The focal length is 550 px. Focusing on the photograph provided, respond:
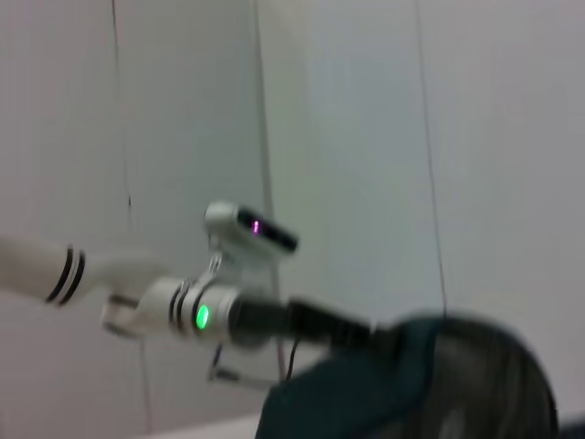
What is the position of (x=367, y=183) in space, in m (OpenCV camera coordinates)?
(0.114, -0.063, 0.909)

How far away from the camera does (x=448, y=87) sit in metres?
0.71

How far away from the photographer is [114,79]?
1310mm

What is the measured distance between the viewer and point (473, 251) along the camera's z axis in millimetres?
698

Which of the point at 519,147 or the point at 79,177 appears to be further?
the point at 79,177

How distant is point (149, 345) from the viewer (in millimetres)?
1337

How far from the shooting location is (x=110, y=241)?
1.31 meters

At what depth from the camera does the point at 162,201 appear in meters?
1.34

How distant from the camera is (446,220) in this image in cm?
73.7

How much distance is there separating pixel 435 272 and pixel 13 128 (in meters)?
1.00

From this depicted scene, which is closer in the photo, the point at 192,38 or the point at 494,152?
the point at 494,152

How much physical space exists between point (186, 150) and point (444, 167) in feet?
2.57

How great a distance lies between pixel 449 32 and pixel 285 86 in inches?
22.91

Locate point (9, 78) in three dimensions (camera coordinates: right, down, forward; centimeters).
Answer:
(-64.8, -32.1, 125.2)

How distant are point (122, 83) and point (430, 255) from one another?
889 mm

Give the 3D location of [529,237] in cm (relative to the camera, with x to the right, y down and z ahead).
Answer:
(25.5, 1.8, 61.6)

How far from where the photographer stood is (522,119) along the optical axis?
0.61m

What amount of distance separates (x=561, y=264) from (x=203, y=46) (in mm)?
1041

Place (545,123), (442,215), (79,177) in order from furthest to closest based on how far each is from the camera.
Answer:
(79,177)
(442,215)
(545,123)

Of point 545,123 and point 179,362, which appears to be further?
point 179,362

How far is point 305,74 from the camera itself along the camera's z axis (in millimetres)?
1106

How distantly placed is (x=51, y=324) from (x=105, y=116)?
1.625ft

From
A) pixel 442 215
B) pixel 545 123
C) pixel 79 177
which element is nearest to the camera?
pixel 545 123
